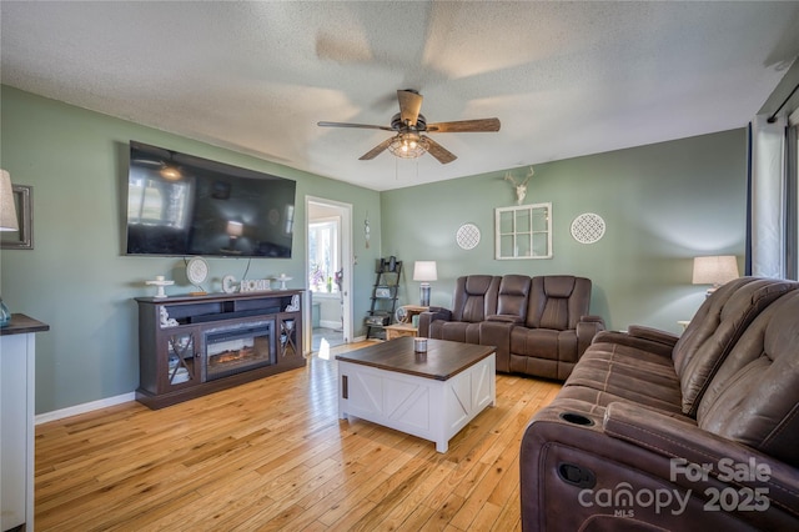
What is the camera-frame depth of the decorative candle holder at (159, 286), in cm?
305.4
